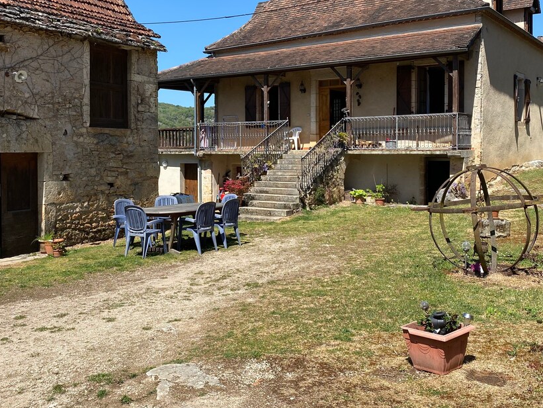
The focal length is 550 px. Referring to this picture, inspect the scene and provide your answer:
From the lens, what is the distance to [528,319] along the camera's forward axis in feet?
19.5

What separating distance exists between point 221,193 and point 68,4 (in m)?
7.13

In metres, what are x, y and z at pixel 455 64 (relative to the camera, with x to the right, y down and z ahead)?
(5.13, -3.90, 15.25)

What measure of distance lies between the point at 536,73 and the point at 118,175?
17.7 meters

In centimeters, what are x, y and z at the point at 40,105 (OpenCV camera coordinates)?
(-453, -192, 1046)

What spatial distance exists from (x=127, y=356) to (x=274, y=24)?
58.8ft

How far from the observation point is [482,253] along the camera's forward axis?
290 inches

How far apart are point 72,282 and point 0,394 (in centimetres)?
407

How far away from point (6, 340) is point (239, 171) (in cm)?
1562

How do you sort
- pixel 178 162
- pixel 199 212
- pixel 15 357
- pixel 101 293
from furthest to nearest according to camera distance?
pixel 178 162
pixel 199 212
pixel 101 293
pixel 15 357

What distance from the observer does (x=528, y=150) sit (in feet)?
69.9

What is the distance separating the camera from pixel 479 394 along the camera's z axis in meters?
4.27

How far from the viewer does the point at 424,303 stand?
4.93 m

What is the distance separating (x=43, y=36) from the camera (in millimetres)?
10451

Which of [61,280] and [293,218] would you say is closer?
[61,280]

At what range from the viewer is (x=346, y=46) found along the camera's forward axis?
59.4 ft

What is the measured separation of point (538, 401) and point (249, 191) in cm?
1222

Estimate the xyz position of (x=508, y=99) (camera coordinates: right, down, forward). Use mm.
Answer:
(8151, -3591, 18884)

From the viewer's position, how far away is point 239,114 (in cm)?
2151

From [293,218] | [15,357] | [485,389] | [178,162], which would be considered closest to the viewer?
[485,389]

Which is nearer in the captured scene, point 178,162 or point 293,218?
point 293,218

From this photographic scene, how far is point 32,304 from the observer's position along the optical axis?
7.19 m

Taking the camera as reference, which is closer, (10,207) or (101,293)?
(101,293)
